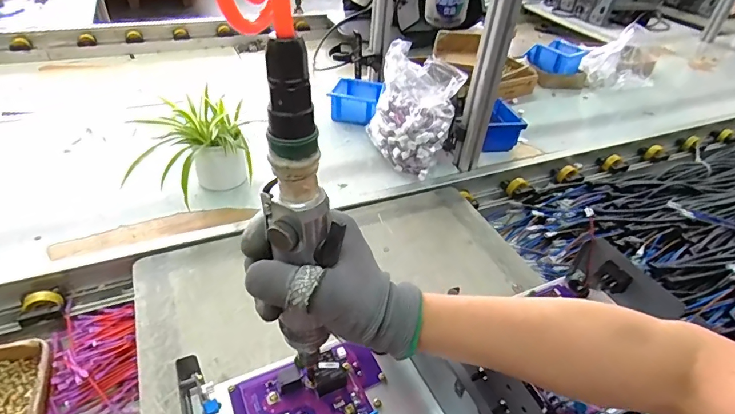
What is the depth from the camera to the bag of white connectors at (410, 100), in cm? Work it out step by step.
Opposite edges: (432, 57), (394, 168)
True size across the line of sight ~ 23.8 cm
Size in pixels = sqrt((432 - 394)**2 + (168 - 57)**2) = 117 px
Focal length ~ 430 px
Depth = focal length * true size / size in pixels = 430 * 23.8 / 117 = 87.5 cm
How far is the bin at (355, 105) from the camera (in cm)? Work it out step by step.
Opposite edges: (327, 94), (380, 94)
True size across the line of sight ~ 12.8 cm
Size in pixels = 380 - 327 = 53 px
Depth = focal length * true size / size in pixels = 430 * 12.8 / 53 = 103.8 cm
